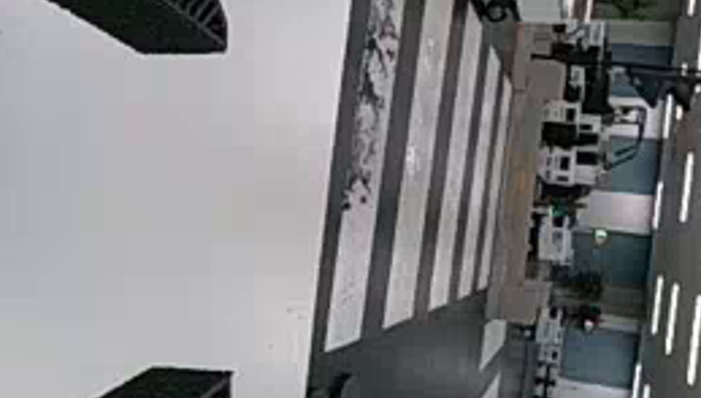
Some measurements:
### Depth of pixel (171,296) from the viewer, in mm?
455mm.

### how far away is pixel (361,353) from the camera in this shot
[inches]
117.0in.

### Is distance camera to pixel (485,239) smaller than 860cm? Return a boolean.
True

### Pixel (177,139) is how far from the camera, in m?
0.443m.

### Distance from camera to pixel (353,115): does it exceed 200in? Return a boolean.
False

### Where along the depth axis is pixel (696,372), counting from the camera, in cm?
710.6cm.

